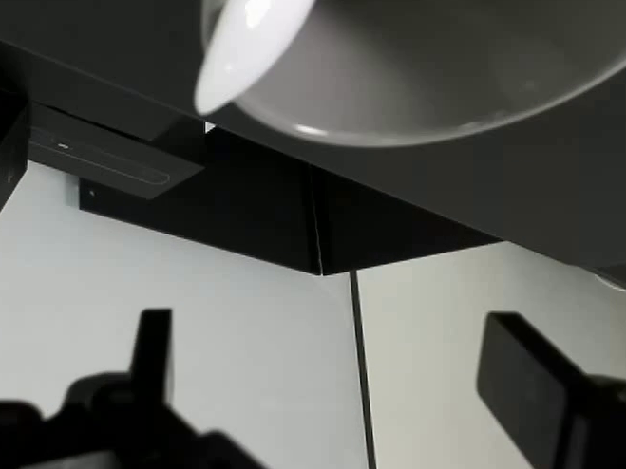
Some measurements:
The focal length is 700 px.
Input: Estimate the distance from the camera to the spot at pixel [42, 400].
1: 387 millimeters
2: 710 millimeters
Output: 2
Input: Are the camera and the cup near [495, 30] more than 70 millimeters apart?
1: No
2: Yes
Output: 2
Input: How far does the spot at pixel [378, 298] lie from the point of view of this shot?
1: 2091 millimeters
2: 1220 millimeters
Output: 2
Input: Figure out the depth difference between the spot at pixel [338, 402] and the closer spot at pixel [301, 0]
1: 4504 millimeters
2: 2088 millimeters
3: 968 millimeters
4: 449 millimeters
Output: 3
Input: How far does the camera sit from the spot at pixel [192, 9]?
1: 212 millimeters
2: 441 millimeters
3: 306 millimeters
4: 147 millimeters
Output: 3
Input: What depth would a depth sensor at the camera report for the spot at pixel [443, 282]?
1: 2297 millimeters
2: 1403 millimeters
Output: 2
